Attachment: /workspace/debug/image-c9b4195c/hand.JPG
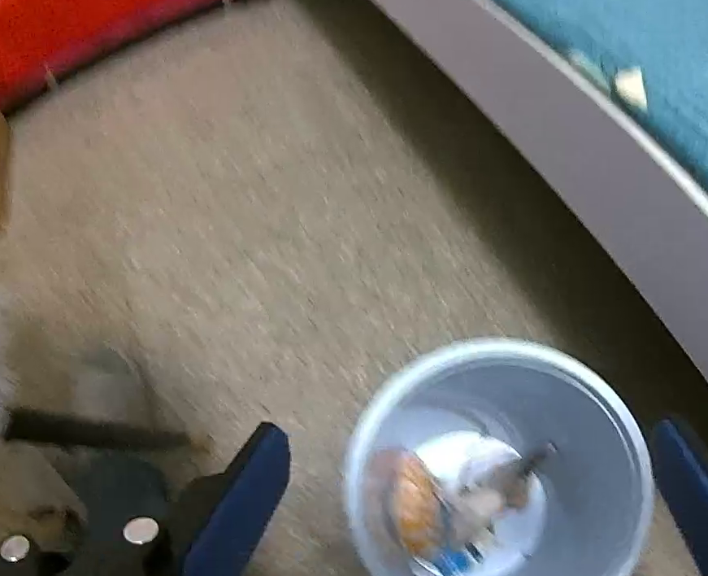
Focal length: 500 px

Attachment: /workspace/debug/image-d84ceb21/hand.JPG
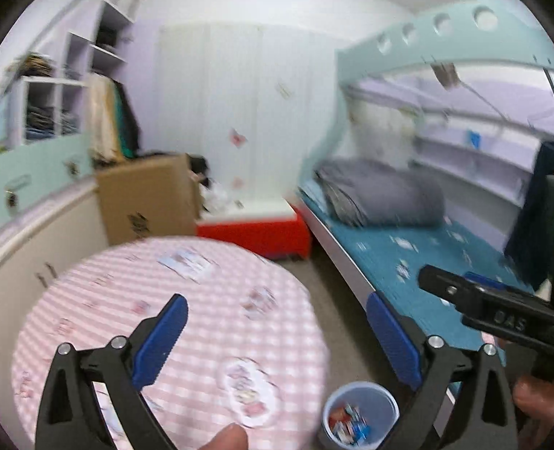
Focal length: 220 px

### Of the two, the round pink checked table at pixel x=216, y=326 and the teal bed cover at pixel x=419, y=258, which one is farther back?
The teal bed cover.

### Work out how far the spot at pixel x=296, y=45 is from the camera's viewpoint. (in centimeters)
129.7 centimetres.

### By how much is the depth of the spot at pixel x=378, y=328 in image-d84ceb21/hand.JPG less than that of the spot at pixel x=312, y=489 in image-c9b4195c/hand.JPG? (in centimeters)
51.9 centimetres.

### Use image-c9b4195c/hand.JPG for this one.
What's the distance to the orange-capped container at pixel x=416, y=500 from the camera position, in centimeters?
53.2 centimetres.

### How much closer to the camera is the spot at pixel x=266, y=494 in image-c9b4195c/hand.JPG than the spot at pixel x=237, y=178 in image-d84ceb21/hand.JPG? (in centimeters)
157.2 centimetres.

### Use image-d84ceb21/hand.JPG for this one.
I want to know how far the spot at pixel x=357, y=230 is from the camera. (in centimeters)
121.7 centimetres.

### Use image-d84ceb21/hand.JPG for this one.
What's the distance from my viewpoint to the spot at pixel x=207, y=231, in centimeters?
140.9 centimetres.

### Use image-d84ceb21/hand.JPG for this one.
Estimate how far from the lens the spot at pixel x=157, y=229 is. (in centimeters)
98.2 centimetres.

